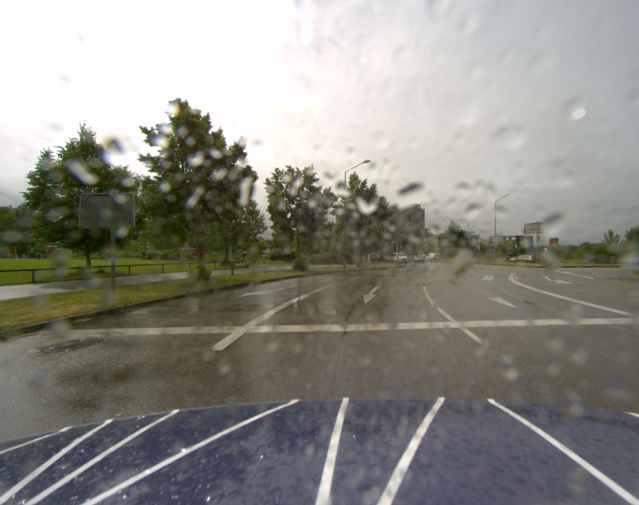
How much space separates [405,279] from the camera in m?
17.9

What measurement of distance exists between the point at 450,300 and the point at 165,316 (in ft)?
29.2

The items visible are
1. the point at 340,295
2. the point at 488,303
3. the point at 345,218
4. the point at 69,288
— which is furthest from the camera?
the point at 345,218

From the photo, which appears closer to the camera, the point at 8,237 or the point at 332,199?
the point at 332,199

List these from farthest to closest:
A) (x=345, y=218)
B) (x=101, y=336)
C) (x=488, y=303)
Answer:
(x=345, y=218)
(x=488, y=303)
(x=101, y=336)

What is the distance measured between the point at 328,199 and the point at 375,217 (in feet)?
34.0

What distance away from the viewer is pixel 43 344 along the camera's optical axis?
5886 mm

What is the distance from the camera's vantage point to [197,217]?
17.3 m

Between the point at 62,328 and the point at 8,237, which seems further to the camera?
the point at 8,237

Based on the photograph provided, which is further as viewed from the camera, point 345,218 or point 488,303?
point 345,218

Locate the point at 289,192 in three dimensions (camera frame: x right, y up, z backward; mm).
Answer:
(-2488, 5356, -25800)

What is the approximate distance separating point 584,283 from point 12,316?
2259 cm

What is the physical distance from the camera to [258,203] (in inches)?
1215

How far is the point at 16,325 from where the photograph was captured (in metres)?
7.07

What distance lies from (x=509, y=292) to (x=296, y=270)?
52.6 ft

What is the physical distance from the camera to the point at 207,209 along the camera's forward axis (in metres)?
16.8

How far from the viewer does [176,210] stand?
14.9 meters

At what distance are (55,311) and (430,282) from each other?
15.4m

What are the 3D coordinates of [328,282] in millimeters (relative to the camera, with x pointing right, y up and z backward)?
(598, -1700, -16126)

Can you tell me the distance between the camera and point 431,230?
43201 mm

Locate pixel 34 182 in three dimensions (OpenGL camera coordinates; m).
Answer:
(-14.65, 3.64, -16.38)

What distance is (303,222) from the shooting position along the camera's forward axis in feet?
74.3

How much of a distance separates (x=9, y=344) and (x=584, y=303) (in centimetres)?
1434
